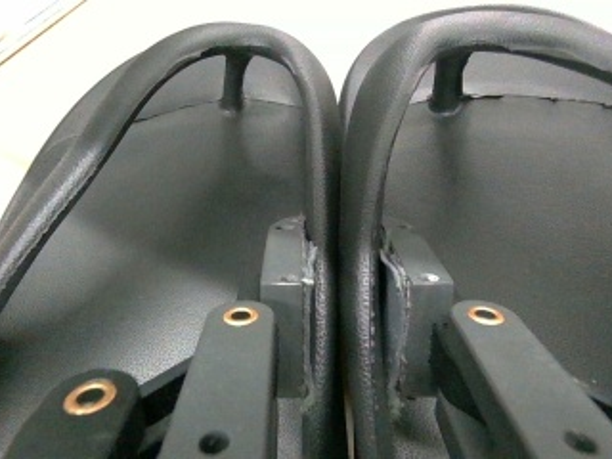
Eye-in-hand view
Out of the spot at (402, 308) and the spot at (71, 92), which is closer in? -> spot at (402, 308)
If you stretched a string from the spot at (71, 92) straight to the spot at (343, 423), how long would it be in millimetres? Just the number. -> 248
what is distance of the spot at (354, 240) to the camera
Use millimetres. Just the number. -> 89
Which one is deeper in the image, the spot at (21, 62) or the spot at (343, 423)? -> spot at (21, 62)
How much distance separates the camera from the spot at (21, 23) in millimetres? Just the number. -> 300
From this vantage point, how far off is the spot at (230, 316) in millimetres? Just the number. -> 72
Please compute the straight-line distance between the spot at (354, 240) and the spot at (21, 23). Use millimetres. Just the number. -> 340
